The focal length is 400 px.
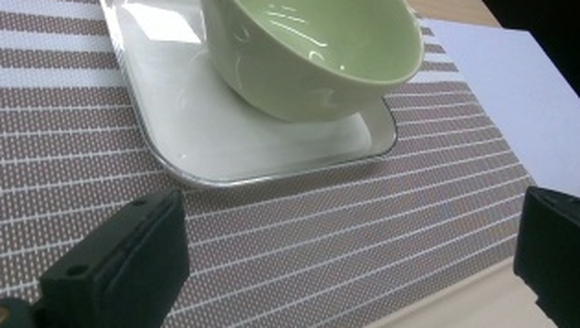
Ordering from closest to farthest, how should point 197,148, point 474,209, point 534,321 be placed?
point 197,148, point 534,321, point 474,209

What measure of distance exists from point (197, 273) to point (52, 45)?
132mm

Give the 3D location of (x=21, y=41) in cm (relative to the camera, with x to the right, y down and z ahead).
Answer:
(-12.5, -5.7, 19.5)

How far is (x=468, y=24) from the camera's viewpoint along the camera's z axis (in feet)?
1.423

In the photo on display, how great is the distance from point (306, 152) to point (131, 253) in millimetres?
163

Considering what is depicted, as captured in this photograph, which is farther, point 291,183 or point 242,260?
point 291,183

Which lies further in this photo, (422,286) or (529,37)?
(529,37)

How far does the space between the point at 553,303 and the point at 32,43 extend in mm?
229

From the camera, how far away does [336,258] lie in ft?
0.656

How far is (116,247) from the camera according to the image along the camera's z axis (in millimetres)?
69

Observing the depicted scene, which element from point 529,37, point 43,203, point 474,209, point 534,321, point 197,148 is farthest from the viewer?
point 529,37

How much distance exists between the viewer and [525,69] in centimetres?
43.3

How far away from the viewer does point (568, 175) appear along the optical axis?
1.133 feet

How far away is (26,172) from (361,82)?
142mm

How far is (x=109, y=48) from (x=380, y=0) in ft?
0.505

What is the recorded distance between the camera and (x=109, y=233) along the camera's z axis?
0.239ft

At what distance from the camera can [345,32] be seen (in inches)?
10.03

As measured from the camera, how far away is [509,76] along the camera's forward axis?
1.329 ft

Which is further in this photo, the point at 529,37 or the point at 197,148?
the point at 529,37

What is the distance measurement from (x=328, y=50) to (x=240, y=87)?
0.084 metres

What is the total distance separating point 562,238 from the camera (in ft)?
0.256

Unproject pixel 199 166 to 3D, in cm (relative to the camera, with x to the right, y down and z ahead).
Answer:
(-4.3, 0.2, 19.6)

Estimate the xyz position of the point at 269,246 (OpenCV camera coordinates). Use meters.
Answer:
(-0.009, 0.039, 0.189)
